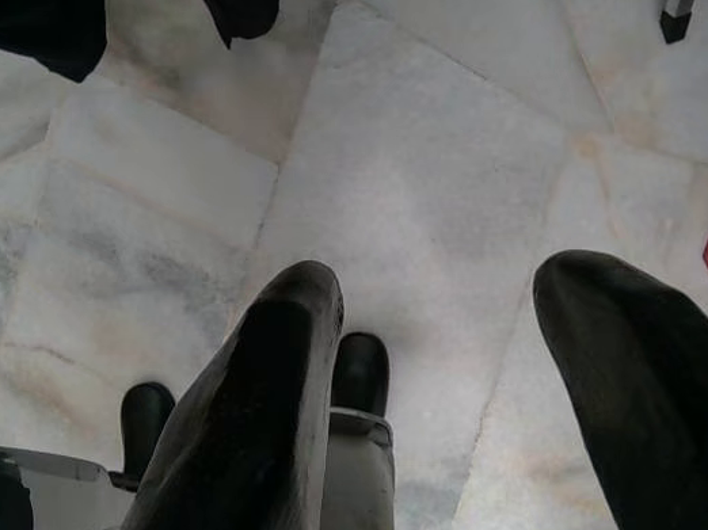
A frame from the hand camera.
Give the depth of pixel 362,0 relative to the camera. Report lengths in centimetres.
Approximately 64.3 cm.
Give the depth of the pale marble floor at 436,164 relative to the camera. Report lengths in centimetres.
Approximately 63.7 cm.
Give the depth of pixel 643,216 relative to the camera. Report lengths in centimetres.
Approximately 62.2 cm.
